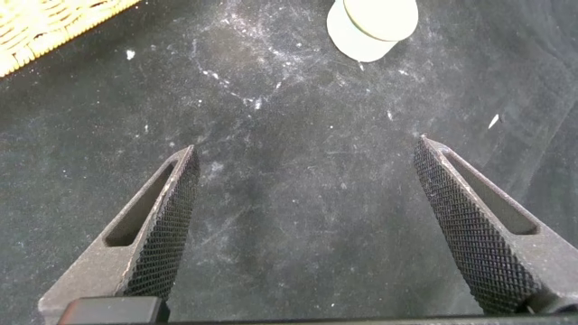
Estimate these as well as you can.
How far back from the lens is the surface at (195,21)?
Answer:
It's 21.3 cm away.
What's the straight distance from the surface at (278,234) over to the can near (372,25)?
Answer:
Around 16.5 cm.
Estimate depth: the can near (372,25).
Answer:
About 21.4 cm from the camera.
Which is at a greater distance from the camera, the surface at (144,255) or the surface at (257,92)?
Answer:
The surface at (257,92) is the more distant one.
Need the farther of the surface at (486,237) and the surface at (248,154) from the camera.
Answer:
Farther: the surface at (248,154)
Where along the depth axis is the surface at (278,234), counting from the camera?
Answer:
It's roughly 19.8 cm from the lens.
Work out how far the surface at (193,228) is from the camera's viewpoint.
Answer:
Roughly 18.3 cm from the viewpoint.
